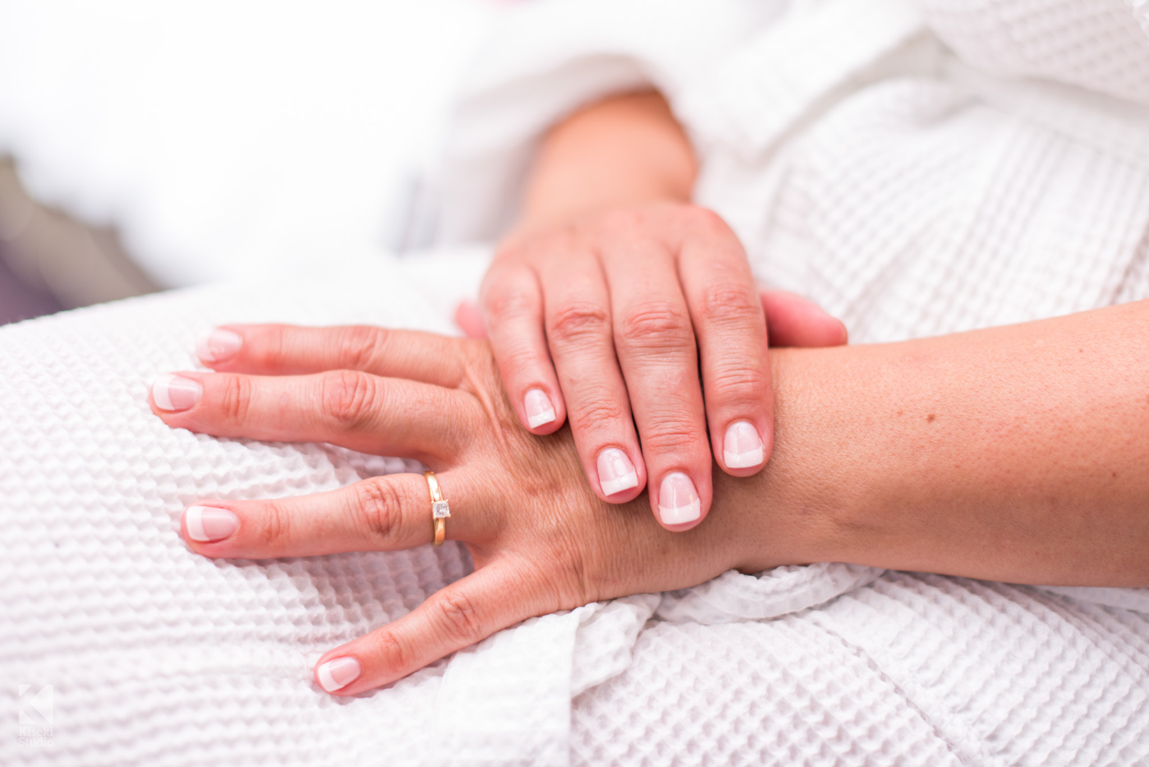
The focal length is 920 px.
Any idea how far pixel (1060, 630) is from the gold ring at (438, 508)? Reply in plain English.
Between pixel (1060, 630) and the gold ring at (438, 508), the distance is 0.169 m.
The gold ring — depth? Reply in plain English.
Measured from the camera, the gold ring is 0.239 m away.
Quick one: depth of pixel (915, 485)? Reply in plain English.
From the viewpoint of this photo, pixel (915, 485) is 0.234 m away.
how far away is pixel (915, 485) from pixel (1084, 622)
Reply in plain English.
In the real scene, pixel (1084, 622) and pixel (915, 485) are separated by 0.067 m, point to point.
